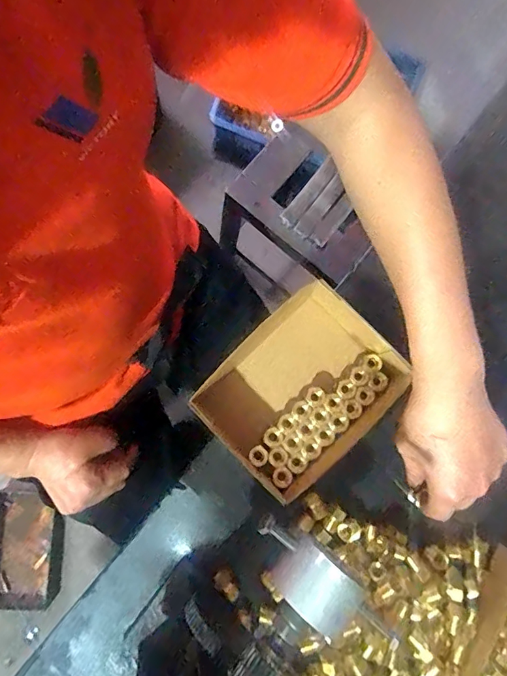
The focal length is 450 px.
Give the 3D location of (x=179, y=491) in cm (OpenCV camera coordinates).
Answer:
(-6.7, 13.9, 41.6)

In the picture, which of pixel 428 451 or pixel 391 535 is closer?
pixel 428 451

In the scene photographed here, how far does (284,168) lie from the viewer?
0.691 meters

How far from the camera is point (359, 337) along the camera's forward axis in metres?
0.424

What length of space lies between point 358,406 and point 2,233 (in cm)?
31.4

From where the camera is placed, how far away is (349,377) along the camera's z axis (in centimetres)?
41.9

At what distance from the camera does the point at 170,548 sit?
40.7 centimetres

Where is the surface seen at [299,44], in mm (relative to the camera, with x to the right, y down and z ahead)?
(26, -162, 245)

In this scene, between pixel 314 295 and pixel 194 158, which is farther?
pixel 194 158

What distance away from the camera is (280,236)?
69.1cm

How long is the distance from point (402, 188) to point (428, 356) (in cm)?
12.2

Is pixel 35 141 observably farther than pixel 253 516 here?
No

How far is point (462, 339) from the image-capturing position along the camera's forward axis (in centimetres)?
32.5

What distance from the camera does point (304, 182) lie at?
69.6 cm

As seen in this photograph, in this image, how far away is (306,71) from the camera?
0.257 metres

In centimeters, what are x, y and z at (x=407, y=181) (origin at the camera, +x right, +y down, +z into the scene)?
(10.2, -10.4, 30.0)

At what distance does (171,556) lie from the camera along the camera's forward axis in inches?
15.95

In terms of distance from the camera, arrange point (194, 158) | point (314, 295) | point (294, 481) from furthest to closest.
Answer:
point (194, 158)
point (314, 295)
point (294, 481)

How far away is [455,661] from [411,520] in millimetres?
107

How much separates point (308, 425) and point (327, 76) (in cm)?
27.4

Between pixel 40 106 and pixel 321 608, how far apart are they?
27.6cm

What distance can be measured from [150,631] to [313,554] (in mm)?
227

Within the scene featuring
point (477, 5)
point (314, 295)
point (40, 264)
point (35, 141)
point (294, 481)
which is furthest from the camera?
point (477, 5)
